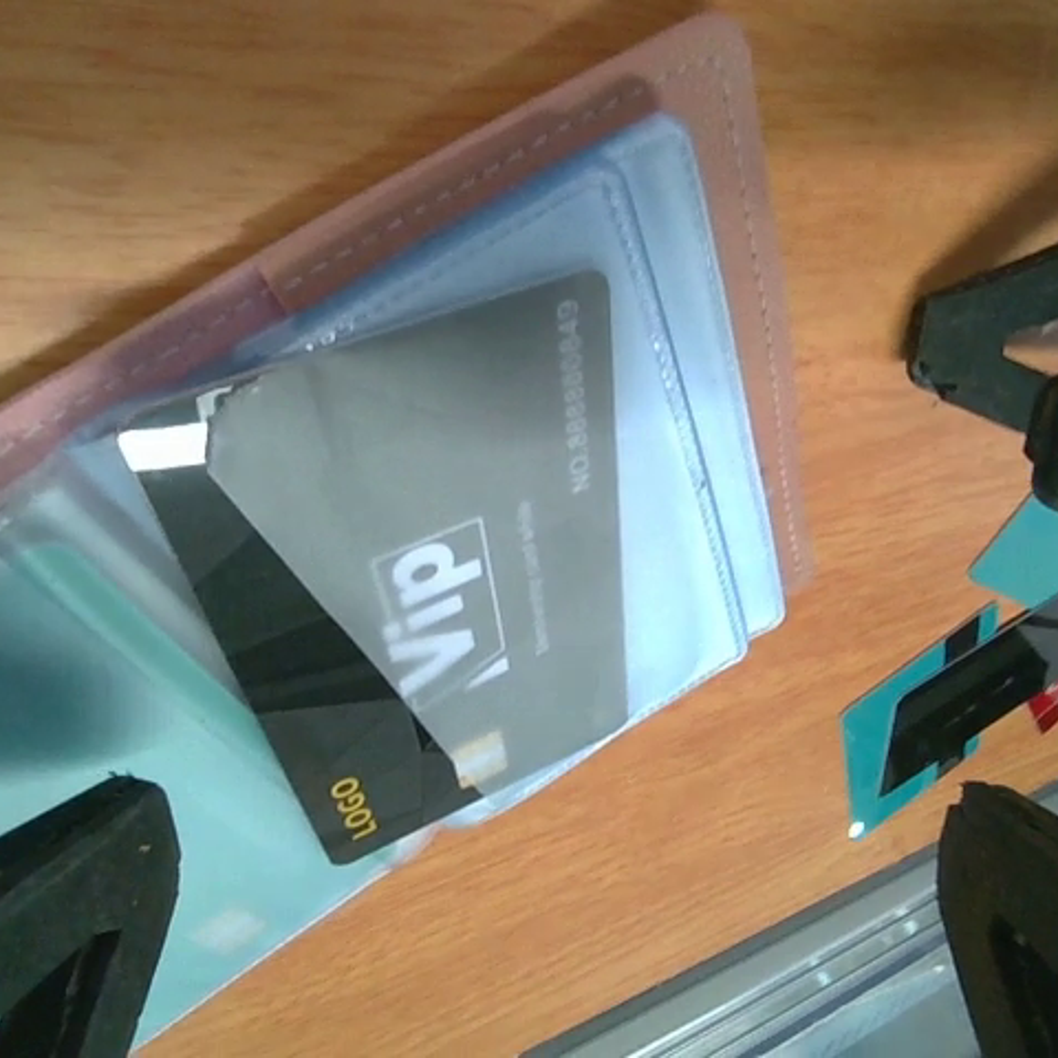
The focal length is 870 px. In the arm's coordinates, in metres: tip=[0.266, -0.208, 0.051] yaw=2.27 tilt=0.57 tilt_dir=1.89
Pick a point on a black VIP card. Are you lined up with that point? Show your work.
Black VIP card: pixel (413, 479)
Spot straight below the gripper: (440, 649)
Gap right in the picture ≈ -0.001 m
Gap up in the picture ≈ 0.028 m
Picture right, in the arm's axes = (cos(yaw), sin(yaw)) = (cos(2.27), sin(2.27)) = (-0.644, 0.765)
Picture up, in the arm's axes = (-sin(yaw), cos(yaw)) = (-0.765, -0.644)
Move = gap right * picture right + gap up * picture up = -0.001 * (-0.644, 0.765) + 0.028 * (-0.765, -0.644) = (-0.021, -0.019) m
New position = tip + move = (0.266, -0.208) + (-0.021, -0.019) = (0.245, -0.227) m
Distance to move = sqrt((-0.021)^2 + (-0.019)^2) = 0.028 m
Lined up (within 0.02 m)? 0.028 >= 0.02, so no
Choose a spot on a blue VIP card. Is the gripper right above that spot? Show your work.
Blue VIP card: pixel (869, 721)
Spot straight below the gripper: (440, 649)
Gap right in the picture ≈ 0.119 m
Gap up in the picture ≈ -0.095 m
Picture right, in the arm's axes = (cos(yaw), sin(yaw)) = (cos(2.27), sin(2.27)) = (-0.644, 0.765)
Picture up, in the arm's axes = (-sin(yaw), cos(yaw)) = (-0.765, -0.644)
Move = gap right * picture right + gap up * picture up = 0.119 * (-0.644, 0.765) + (-0.095) * (-0.765, -0.644) = (-0.004, 0.152) m
New position = tip + move = (0.266, -0.208) + (-0.004, 0.152) = (0.262, -0.056) m
Distance to move = sqrt((-0.004)^2 + 0.152^2) = 0.152 m
Lined up (within 0.02 m)? 0.152 >= 0.02, so no
